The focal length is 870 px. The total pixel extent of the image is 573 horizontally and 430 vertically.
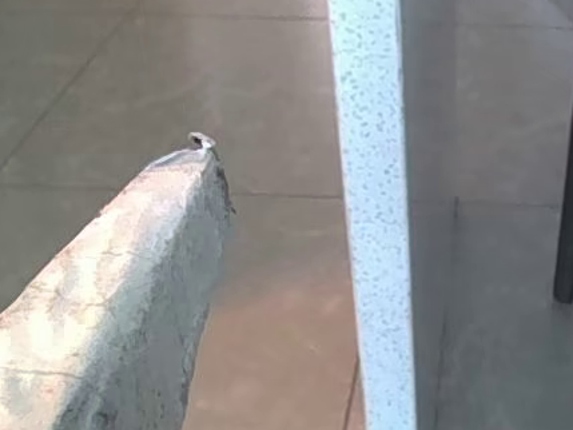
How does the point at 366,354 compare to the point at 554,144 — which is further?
the point at 554,144

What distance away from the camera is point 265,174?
135.1cm

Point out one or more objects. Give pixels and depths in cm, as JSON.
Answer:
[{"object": "white end panel", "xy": [369, 166], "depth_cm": 52.8}]

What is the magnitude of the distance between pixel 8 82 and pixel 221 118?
1.343 feet

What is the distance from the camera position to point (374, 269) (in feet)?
1.896

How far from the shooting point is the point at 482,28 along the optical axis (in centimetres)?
168.8

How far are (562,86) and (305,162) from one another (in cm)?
49.7

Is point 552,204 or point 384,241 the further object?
point 552,204

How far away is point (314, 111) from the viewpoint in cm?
149.0

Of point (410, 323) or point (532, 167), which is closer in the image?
point (410, 323)

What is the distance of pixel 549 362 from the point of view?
98.2cm

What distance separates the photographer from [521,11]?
1.730 meters

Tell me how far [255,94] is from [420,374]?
3.157 ft

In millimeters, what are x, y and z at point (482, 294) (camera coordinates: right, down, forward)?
(253, 103, 1088)

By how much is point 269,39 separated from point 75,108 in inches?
15.14

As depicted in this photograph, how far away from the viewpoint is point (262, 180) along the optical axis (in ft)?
4.392

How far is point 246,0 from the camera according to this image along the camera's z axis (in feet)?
6.135

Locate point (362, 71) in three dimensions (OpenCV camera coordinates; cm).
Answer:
(4.4, -8.1, 48.9)
